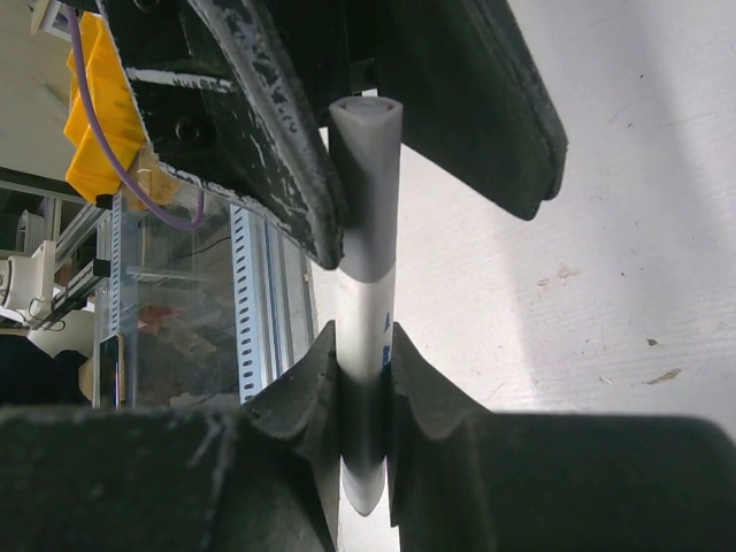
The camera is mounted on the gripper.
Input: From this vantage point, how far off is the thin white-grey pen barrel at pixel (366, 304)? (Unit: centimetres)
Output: Roughly 8.7 cm
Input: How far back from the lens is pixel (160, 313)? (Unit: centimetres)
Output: Roughly 61.0 cm
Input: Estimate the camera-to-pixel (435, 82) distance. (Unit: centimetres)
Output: Roughly 9.7 cm
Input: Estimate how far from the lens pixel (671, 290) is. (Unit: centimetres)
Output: Roughly 20.8 cm
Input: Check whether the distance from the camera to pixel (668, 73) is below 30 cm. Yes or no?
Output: Yes
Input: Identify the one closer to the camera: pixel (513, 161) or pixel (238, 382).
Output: Pixel (513, 161)
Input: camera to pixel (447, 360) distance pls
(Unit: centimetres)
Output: Roughly 28.5 cm
